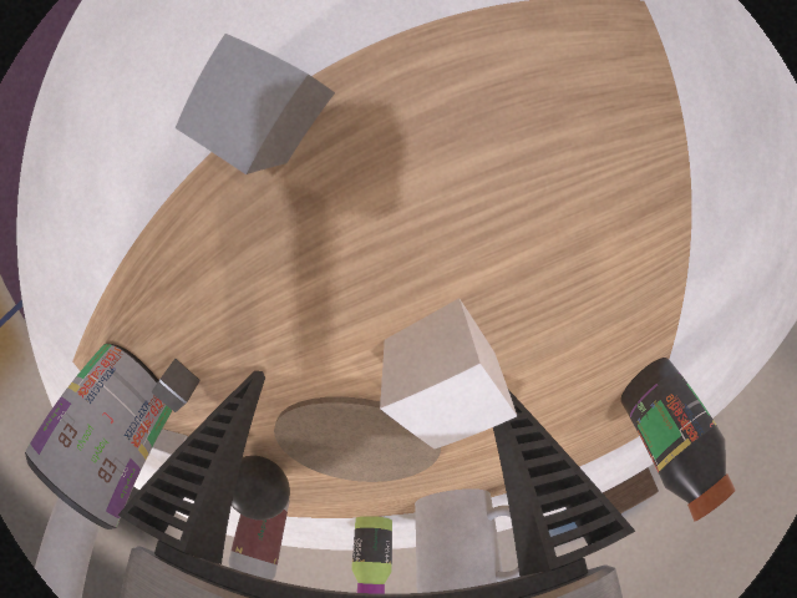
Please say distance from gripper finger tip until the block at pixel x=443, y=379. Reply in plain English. It measures 52 mm.
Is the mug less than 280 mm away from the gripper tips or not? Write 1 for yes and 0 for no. 1
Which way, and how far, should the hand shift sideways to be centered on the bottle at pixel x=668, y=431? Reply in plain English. 163 mm to the right, more or less.
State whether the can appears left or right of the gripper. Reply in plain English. Pretty sure it's left.
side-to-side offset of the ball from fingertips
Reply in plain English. Roughly 80 mm to the left.
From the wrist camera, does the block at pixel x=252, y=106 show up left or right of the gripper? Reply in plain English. Easy: left.
